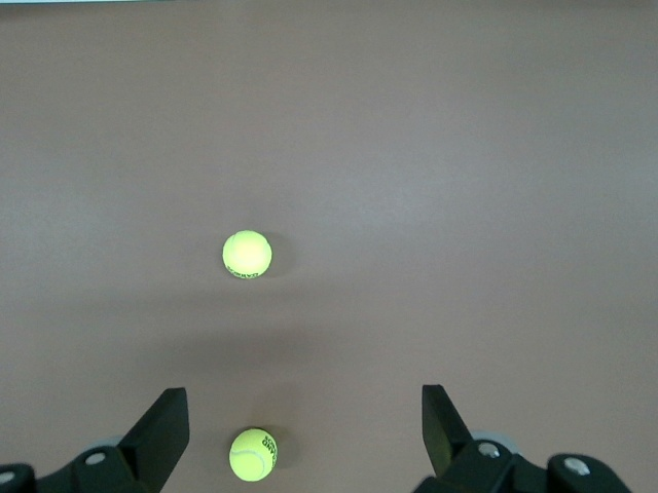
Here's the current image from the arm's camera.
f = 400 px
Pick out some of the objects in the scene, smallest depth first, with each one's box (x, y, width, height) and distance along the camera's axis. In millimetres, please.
- yellow tennis ball: [223, 230, 49, 48], 534 mm
- yellow tennis ball: [229, 428, 49, 54], 541 mm

